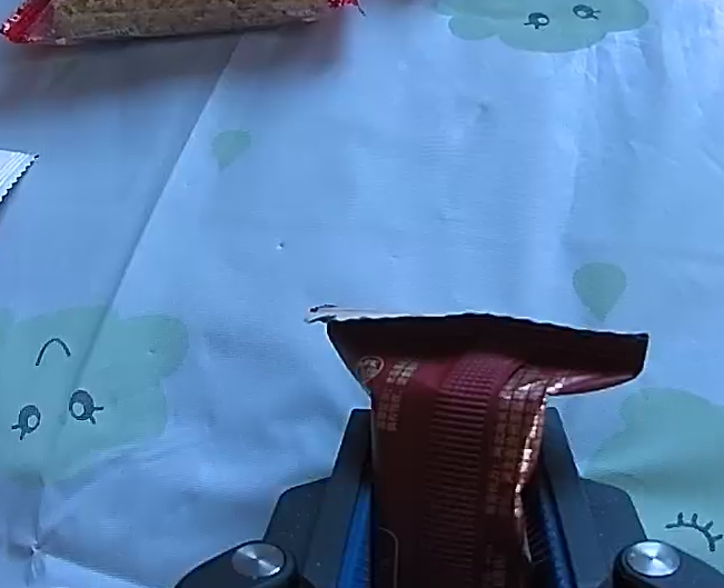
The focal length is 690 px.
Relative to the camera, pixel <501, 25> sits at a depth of 18.5 centimetres.
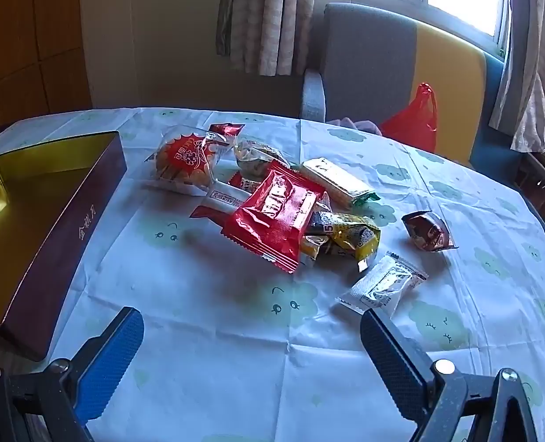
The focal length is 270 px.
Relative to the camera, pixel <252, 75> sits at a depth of 124.8 centimetres.
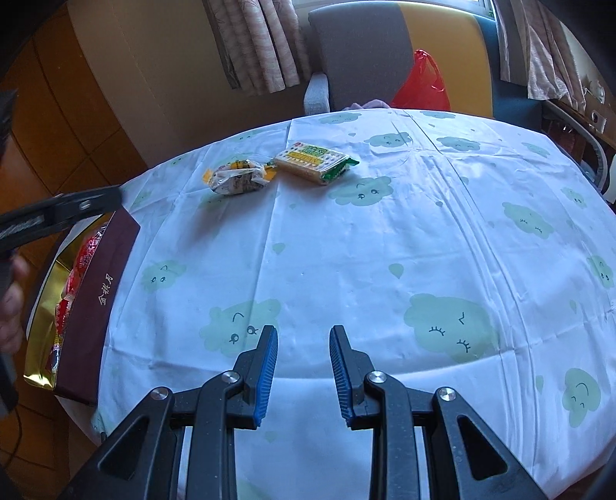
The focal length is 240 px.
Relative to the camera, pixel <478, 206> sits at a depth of 17.8 centimetres.
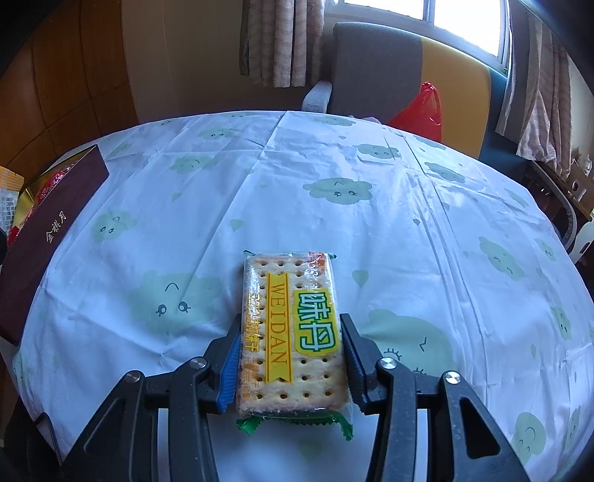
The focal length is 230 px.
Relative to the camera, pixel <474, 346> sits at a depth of 10.7 centimetres.
